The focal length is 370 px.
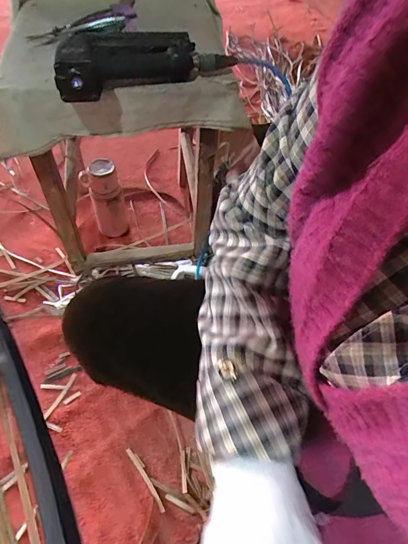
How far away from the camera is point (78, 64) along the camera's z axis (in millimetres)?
502

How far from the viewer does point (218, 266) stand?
0.289m

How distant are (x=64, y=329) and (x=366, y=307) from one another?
369mm

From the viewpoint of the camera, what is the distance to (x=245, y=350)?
0.268 meters

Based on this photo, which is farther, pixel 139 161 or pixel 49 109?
pixel 139 161

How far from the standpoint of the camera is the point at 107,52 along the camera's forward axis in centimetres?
56.8

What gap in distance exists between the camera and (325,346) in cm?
20.5

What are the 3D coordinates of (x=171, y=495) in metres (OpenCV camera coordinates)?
(-0.059, 0.408, 0.679)

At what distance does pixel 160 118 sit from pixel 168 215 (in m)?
0.478

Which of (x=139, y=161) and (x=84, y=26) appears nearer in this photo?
(x=84, y=26)

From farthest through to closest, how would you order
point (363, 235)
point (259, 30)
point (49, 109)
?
1. point (259, 30)
2. point (49, 109)
3. point (363, 235)

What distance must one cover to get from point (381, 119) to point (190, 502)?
704 millimetres

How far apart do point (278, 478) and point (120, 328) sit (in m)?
0.296

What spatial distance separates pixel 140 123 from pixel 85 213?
0.586 m

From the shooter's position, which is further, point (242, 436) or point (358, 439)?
point (242, 436)

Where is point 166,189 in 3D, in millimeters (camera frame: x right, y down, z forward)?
(-118, -256, 1155)

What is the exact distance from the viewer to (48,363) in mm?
818

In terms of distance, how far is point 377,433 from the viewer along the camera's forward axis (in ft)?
0.591

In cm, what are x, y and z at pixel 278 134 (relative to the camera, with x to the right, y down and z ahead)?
(5.2, -9.6, 26.1)

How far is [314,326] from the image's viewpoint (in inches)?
8.47

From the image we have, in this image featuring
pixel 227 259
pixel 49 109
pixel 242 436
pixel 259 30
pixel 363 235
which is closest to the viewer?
pixel 363 235

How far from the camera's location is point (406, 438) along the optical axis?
0.166 meters

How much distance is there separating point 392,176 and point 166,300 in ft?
1.230
